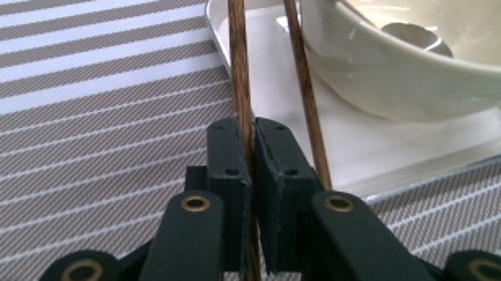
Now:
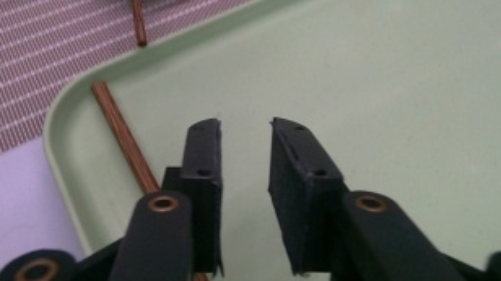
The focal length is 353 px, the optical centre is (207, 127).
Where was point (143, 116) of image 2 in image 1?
out of view
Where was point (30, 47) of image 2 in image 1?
hidden
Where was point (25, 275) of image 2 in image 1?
on the gripper
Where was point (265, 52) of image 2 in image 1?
out of view
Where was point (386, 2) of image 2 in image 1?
out of view
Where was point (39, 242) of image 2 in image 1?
out of view
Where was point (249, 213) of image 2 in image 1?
out of view
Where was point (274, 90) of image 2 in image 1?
out of view
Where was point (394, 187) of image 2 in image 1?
out of view
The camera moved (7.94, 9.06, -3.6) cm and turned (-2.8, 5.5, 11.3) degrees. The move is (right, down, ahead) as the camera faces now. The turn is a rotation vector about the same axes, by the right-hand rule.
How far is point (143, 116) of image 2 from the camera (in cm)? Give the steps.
Match in image 1: out of view, so can't triangulate
Depth by eye ≈ 16.2 cm
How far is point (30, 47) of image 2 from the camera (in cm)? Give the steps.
Match in image 1: hidden, so can't triangulate
Depth by eye ≈ 18.4 cm
